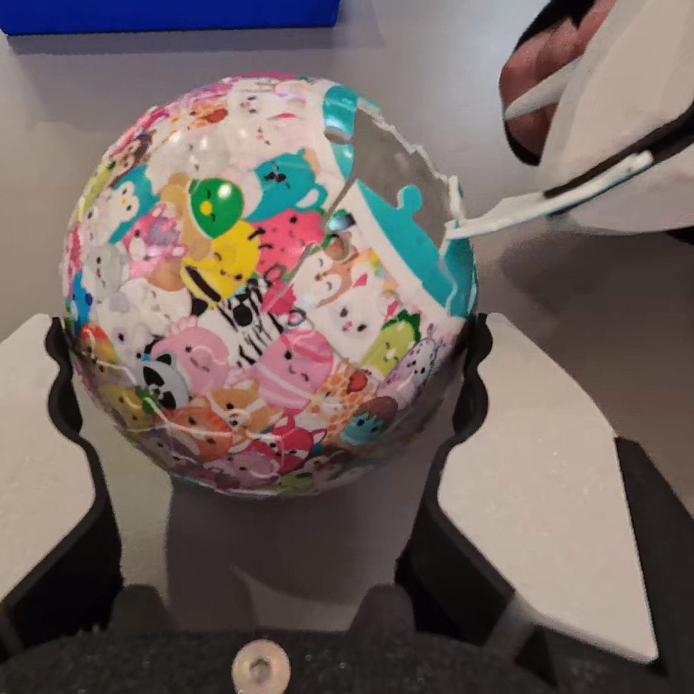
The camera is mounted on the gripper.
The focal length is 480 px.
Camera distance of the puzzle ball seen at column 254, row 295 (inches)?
3.6 in.
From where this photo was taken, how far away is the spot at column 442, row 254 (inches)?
4.3 in.
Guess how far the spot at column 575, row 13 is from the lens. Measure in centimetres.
14.6 cm.
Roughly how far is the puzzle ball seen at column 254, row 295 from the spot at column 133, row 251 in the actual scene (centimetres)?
2.8 cm.
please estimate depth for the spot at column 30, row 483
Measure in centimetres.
6.7 cm.
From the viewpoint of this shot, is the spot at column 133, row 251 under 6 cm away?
No.
